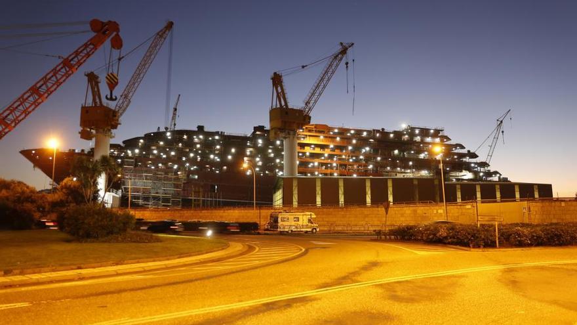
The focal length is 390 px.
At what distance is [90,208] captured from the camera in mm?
24062

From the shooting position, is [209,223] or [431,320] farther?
[209,223]

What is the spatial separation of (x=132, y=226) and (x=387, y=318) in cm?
2174

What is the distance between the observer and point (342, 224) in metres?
60.4

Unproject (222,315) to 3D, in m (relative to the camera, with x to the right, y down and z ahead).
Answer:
(-1.27, 2.95, 7.56)

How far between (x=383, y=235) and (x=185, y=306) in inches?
1318

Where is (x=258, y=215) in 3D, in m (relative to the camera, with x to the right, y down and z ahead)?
(-5.02, 8.74, 64.31)

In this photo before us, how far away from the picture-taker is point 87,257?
16.2 meters

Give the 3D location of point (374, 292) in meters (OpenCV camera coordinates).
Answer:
(2.18, 3.28, 9.87)

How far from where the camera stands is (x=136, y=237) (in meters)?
23.9

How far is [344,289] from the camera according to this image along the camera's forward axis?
10.3 metres

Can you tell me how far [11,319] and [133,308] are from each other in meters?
2.17

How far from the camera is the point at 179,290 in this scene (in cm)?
1029

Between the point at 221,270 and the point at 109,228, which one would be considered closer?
the point at 221,270

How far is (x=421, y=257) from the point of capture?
17812mm

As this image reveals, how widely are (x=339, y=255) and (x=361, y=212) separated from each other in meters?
41.5

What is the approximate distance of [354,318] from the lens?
745 centimetres

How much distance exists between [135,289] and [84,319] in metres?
3.16

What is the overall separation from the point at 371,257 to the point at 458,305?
9.89m

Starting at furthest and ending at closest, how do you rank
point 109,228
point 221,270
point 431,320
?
point 109,228 > point 221,270 > point 431,320

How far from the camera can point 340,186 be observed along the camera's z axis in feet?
259

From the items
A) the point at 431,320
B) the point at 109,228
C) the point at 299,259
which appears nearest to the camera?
the point at 431,320

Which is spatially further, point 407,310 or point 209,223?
point 209,223
